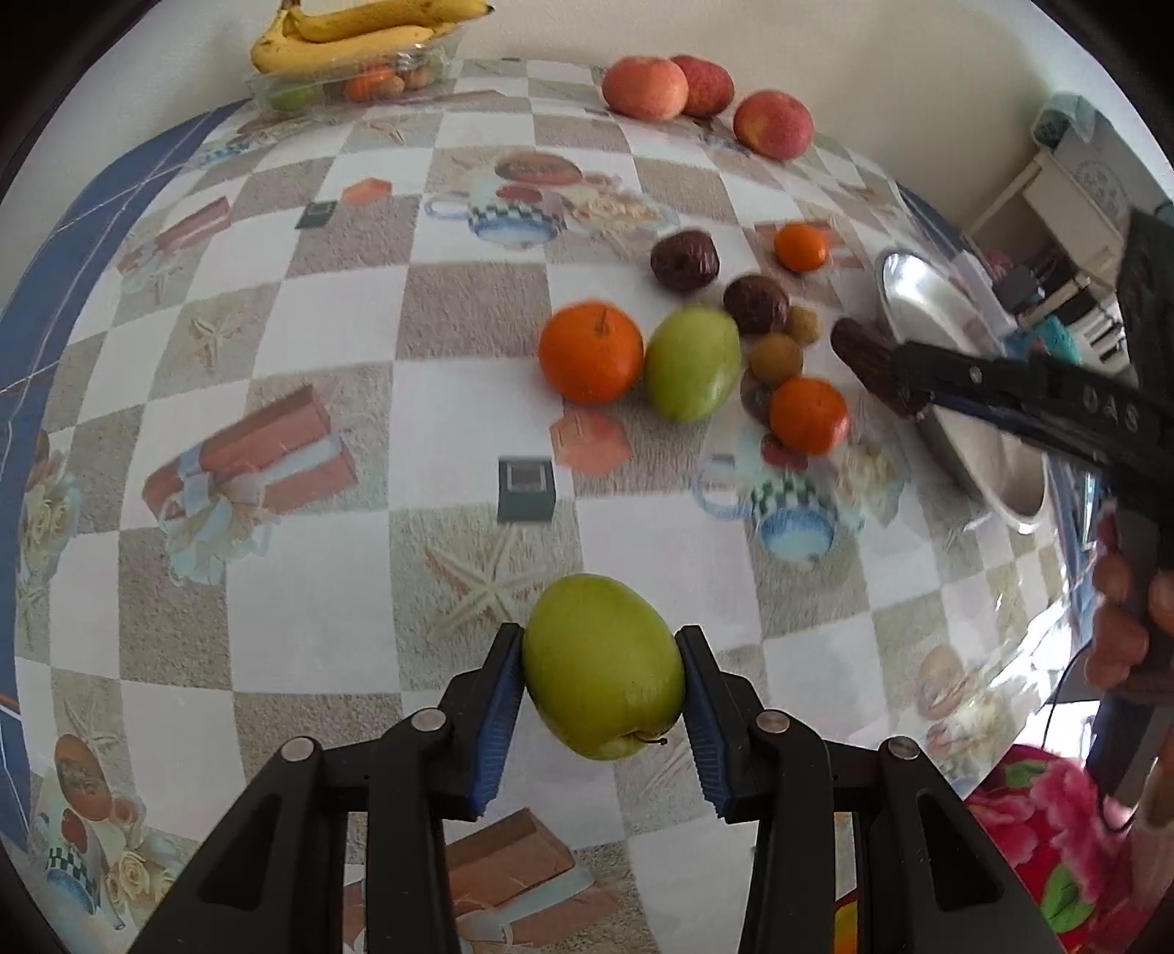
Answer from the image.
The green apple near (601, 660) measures 4 centimetres across.
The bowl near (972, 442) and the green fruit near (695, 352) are 27 centimetres apart.
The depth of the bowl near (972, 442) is 25 centimetres.
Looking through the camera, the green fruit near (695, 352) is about 15 centimetres away.
